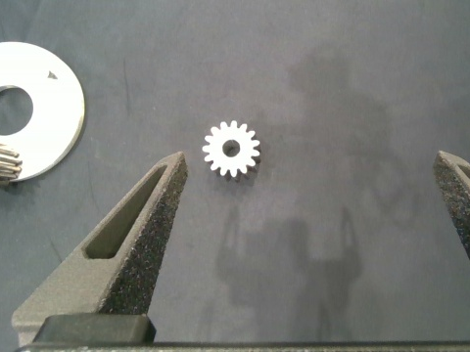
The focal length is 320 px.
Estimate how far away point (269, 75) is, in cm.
32.0
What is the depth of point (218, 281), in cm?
29.3
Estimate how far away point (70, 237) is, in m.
0.296
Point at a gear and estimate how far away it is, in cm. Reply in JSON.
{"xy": [231, 150], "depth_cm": 29.8}
